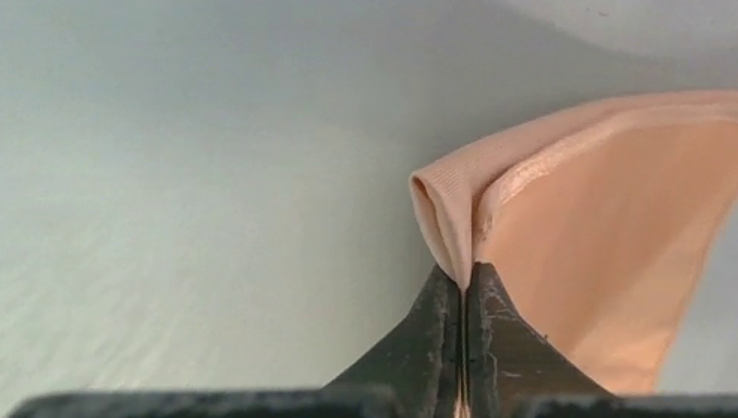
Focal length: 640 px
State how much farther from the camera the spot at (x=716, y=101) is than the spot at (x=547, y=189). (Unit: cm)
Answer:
3.5
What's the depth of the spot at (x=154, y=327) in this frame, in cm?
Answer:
15.7
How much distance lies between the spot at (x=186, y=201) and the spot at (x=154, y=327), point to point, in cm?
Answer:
3.2
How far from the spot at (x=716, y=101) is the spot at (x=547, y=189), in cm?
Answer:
9.2
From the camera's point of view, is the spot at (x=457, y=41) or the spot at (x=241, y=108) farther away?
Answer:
spot at (x=457, y=41)
